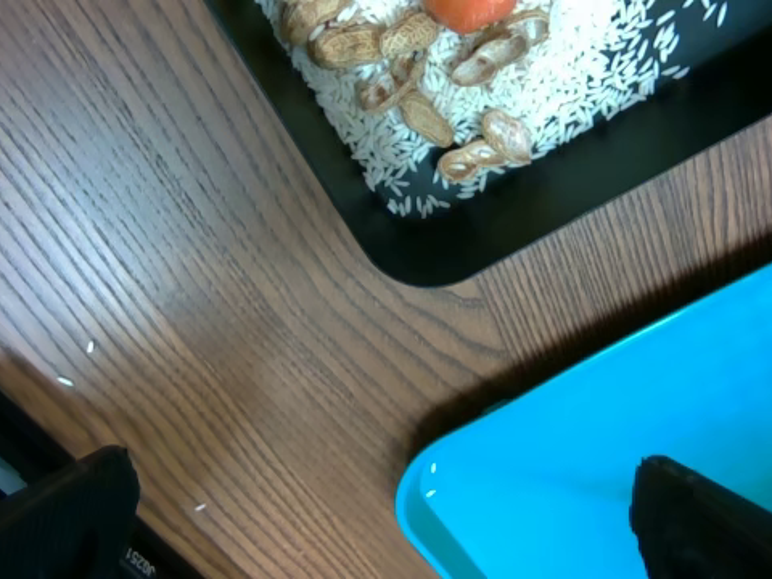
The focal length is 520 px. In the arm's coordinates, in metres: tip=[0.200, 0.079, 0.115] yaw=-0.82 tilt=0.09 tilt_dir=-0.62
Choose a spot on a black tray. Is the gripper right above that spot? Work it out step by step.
Black tray: at (758, 69)
Spot straight below the gripper: (357, 245)
Error right in the image ~ 0.133 m
Error up in the image ~ 0.066 m
Image right, in the arm's axes = (cos(yaw), sin(yaw)) = (cos(-0.82), sin(-0.82)) = (0.682, -0.731)
Image up, in the arm's axes = (-sin(yaw), cos(yaw)) = (0.731, 0.682)
Move = error right * image right + error up * image up = 0.133 * (0.682, -0.731) + 0.066 * (0.731, 0.682) = (0.139, -0.052) m
New position = tip + move = (0.200, 0.079) + (0.139, -0.052) = (0.339, 0.027) m
Length of the move = sqrt(0.139**2 + (-0.052)**2) = 0.148 m
Lined up (within 0.02 m)? 0.148 >= 0.02, so no
